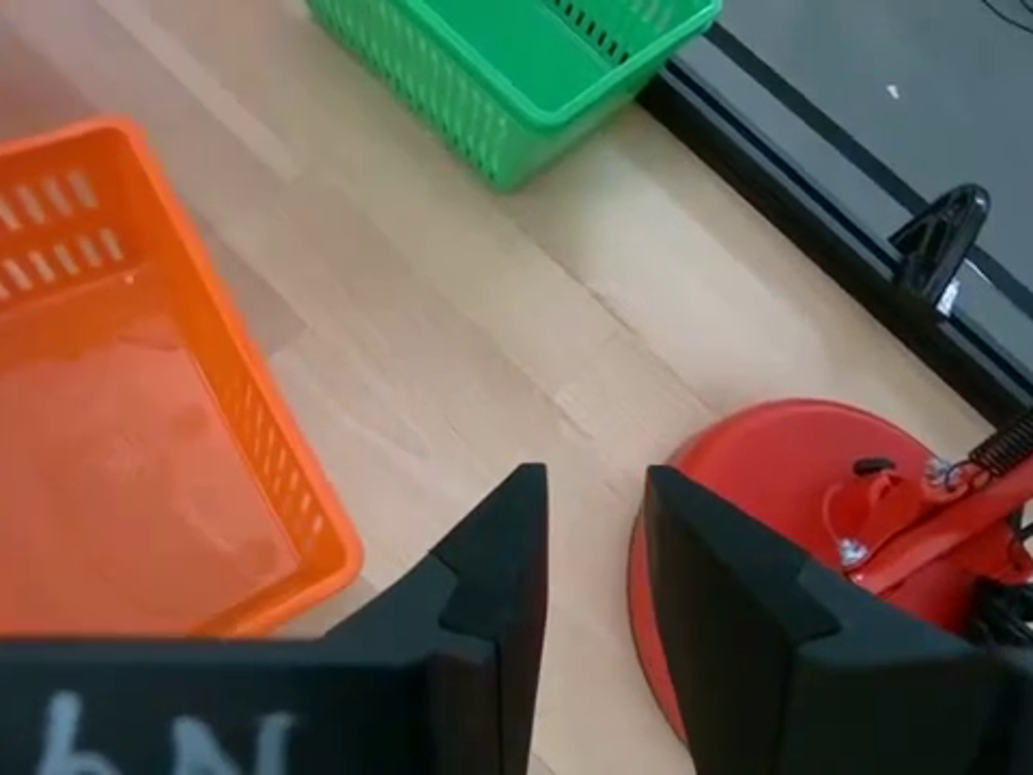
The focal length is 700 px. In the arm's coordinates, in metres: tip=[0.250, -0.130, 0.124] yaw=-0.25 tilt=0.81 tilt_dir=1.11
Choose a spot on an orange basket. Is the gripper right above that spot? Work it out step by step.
Orange basket: at (87, 494)
Spot straight below the gripper: (470, 610)
Offset right in the image ≈ -0.123 m
Offset up in the image ≈ 0.030 m
Image right, in the arm's axes = (cos(yaw), sin(yaw)) = (cos(-0.25), sin(-0.25)) = (0.969, -0.247)
Image up, in the arm's axes = (-sin(yaw), cos(yaw)) = (0.247, 0.969)
Move = offset right · image right + offset up · image up = -0.123 · (0.969, -0.247) + 0.030 · (0.247, 0.969) = (-0.112, 0.059) m
Goal = tip + move = (0.250, -0.130) + (-0.112, 0.059) = (0.138, -0.071) m
Length of the move = √((-0.112)² + 0.059²) = 0.127 m
Lined up (within 0.02 m)? 0.127 ≥ 0.02, so no
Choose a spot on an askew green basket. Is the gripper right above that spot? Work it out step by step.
Askew green basket: at (483, 65)
Spot straight below the gripper: (470, 610)
Offset right in the image ≈ -0.012 m
Offset up in the image ≈ 0.171 m
Image right, in the arm's axes = (cos(yaw), sin(yaw)) = (cos(-0.25), sin(-0.25)) = (0.969, -0.247)
Image up, in the arm's axes = (-sin(yaw), cos(yaw)) = (0.247, 0.969)
Move = offset right · image right + offset up · image up = -0.012 · (0.969, -0.247) + 0.171 · (0.247, 0.969) = (0.031, 0.169) m
Goal = tip + move = (0.250, -0.130) + (0.031, 0.169) = (0.281, 0.039) m
Length of the move = √(0.031² + 0.169²) = 0.172 m
Lined up (within 0.02 m)? 0.172 ≥ 0.02, so no
